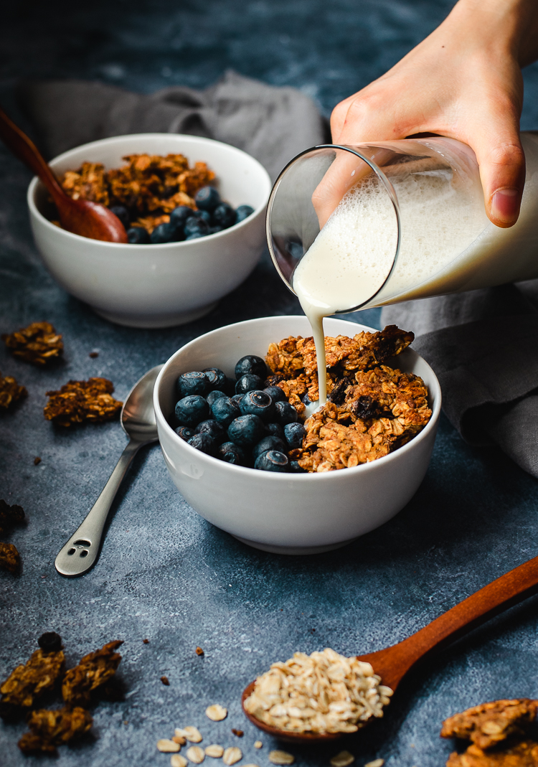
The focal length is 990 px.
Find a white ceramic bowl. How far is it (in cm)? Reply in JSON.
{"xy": [287, 493], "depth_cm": 44.0}
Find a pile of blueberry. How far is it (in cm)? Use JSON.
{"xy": [189, 220], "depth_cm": 64.2}
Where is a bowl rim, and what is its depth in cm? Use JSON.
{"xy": [300, 476], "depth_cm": 43.6}
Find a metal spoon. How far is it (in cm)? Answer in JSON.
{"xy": [99, 512], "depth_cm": 50.3}
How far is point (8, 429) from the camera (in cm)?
56.1
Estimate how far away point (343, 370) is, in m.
0.52
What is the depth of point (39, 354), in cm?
61.3
